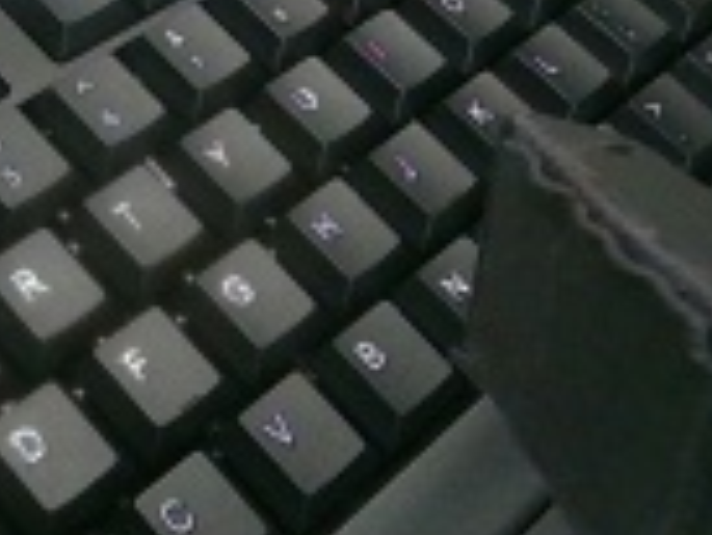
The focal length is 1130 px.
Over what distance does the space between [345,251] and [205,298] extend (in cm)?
2.3

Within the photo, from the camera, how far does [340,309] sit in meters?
0.17

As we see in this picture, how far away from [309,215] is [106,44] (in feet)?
0.14

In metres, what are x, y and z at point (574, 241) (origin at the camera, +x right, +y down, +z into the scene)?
(0.017, -0.002, 0.099)

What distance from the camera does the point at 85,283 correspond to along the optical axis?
0.498 feet

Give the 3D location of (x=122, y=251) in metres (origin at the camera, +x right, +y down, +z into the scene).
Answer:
(-0.033, -0.002, 0.157)

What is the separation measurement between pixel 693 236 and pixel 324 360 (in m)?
0.08

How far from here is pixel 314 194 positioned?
17.9cm

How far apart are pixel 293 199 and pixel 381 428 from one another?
39mm

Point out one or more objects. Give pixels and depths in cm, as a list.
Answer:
- keyboard (356,44): 19.1 cm

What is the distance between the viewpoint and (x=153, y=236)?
0.522ft

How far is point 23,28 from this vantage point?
0.18 m

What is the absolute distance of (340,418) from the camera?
0.16 meters

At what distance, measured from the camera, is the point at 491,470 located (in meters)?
0.16

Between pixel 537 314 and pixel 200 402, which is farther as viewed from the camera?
pixel 200 402

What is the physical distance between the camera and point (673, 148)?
8.05 inches
